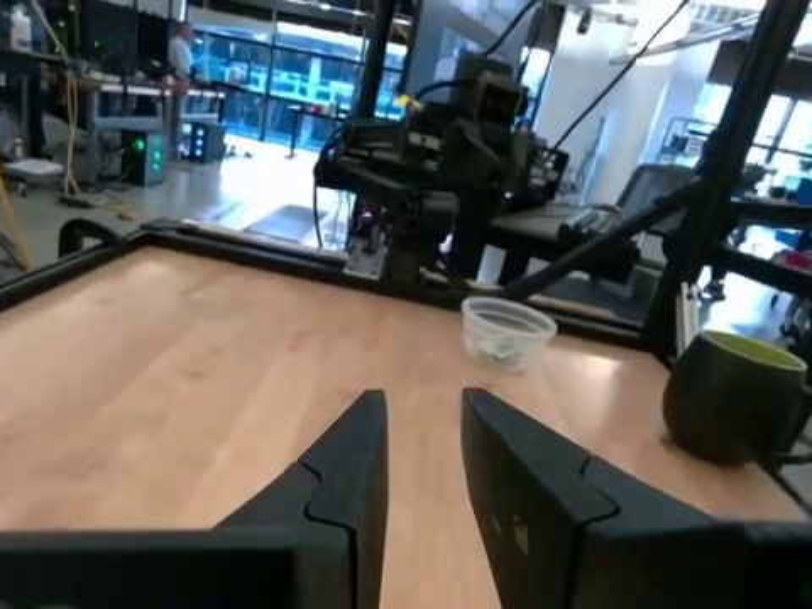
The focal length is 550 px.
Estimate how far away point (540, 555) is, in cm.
6.9
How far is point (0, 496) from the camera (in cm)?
30.6
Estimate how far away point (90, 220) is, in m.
0.70
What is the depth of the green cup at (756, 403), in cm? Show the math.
Actual size ~ 11.1 cm
Opposite edges: (740, 465), (772, 345)
Apparent size = sqrt((772 - 740)**2 + (465 - 345)**2) = 124 px
Depth = focal length * actual size / apparent size = 550 * 11.1 / 124 = 49.2 cm
